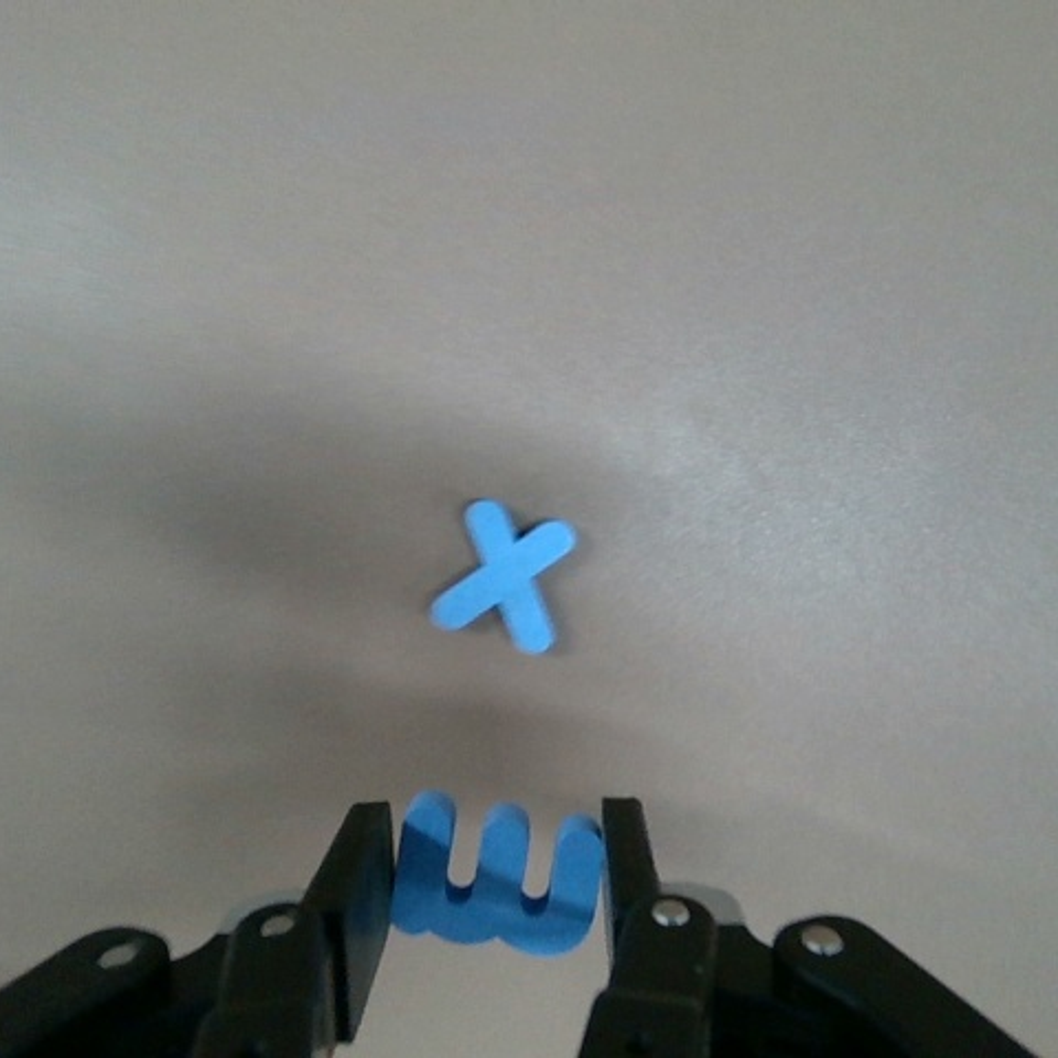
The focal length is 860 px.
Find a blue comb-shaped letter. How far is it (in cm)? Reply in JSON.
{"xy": [490, 909], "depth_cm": 15.0}
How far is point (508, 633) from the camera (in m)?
0.206
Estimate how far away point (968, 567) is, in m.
0.207
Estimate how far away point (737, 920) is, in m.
0.202
